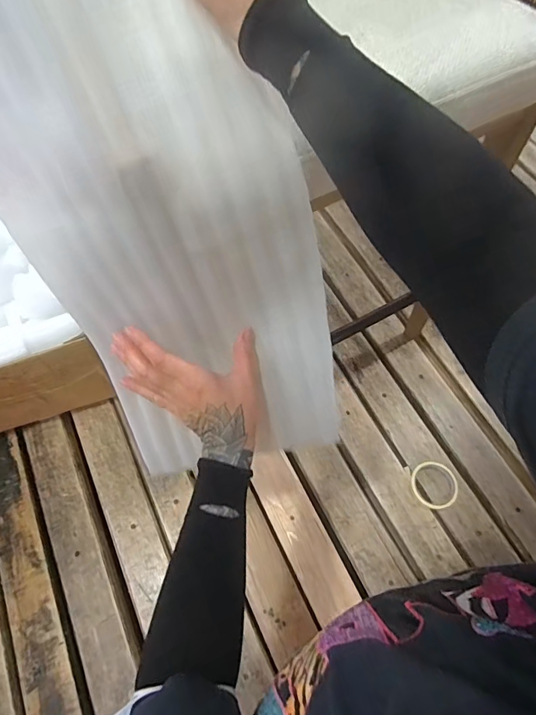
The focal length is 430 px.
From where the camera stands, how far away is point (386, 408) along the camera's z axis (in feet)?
3.123

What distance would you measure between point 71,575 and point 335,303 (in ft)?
2.663

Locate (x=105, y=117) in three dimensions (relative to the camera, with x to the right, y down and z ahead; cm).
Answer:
(-11.4, -16.9, 30.1)

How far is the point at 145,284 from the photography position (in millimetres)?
401

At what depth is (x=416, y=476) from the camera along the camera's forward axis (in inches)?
34.46

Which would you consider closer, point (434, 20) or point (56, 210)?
point (56, 210)

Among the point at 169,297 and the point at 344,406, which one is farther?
the point at 344,406

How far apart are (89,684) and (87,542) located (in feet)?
0.750

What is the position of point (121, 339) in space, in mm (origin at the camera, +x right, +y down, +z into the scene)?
(-147, -18, 429)

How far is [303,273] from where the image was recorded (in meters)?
0.428

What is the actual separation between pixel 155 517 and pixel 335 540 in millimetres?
359

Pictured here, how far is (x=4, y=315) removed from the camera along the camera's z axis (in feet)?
2.700

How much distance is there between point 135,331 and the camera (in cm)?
41.2

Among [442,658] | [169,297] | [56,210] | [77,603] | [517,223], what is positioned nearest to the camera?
[442,658]

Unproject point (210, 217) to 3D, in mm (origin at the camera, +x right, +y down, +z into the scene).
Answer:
(-49, -120, 365)

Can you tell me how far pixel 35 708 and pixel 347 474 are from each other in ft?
2.233

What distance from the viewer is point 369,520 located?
852 millimetres

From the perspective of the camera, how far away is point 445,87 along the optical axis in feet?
1.338

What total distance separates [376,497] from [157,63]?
80.9cm

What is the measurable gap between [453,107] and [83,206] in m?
0.362

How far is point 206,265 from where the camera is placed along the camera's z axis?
1.298 ft

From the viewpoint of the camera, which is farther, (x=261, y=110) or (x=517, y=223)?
(x=261, y=110)

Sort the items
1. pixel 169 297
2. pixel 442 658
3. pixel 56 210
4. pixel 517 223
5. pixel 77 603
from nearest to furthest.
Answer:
1. pixel 442 658
2. pixel 517 223
3. pixel 56 210
4. pixel 169 297
5. pixel 77 603
